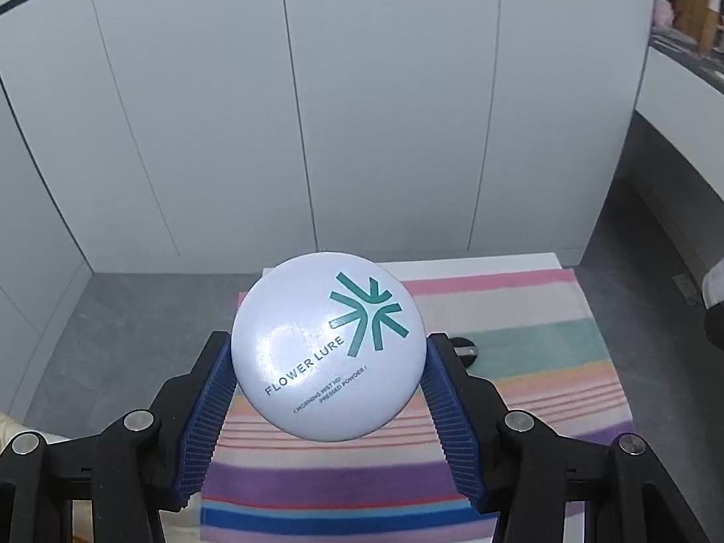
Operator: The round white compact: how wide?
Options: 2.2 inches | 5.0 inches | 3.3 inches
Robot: 2.2 inches
